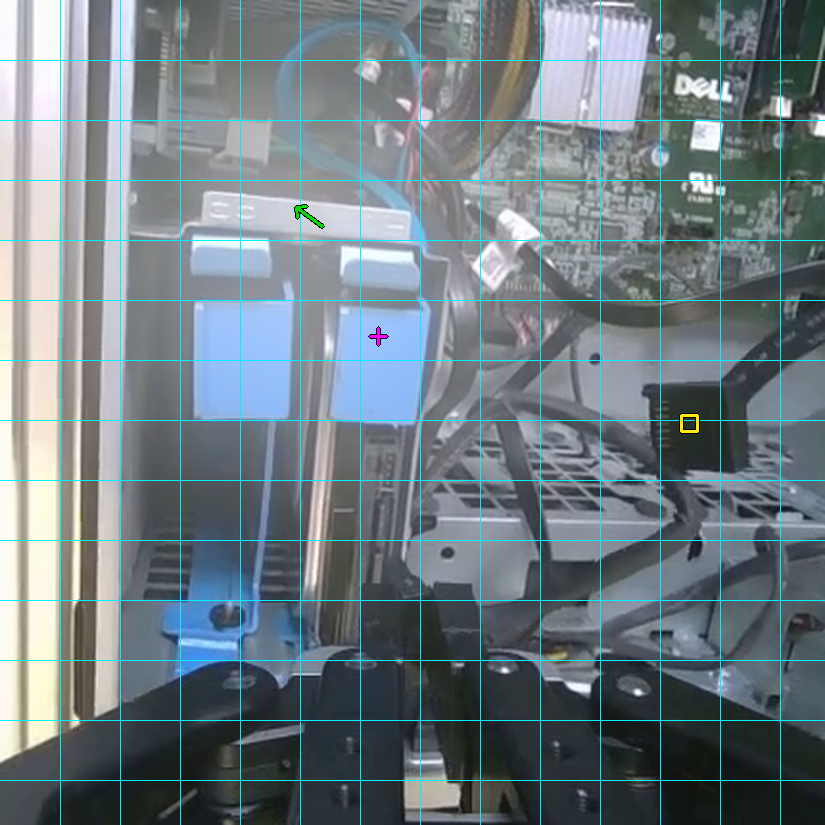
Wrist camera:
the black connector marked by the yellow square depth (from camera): 12 centimetres
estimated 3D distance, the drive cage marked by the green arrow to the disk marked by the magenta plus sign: 3 centimetres
